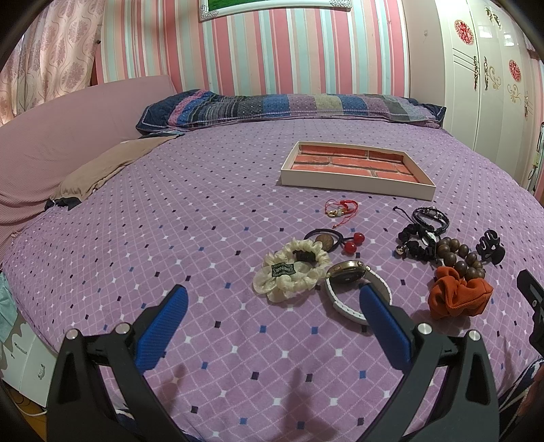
Question: If you measured from the camera, how much farther would the point at (210, 125) be than the point at (196, 318)? A rough figure will do.
Answer: It's 99 cm farther away.

Question: If you measured from the camera, how much farther would the point at (192, 324) be than the point at (304, 359)? A rough figure will do.
Answer: It's 3 cm farther away.

Question: If you measured from the camera, how much farther would the point at (345, 71) be than the point at (399, 116)? A rough figure will do.
Answer: It's 34 cm farther away.

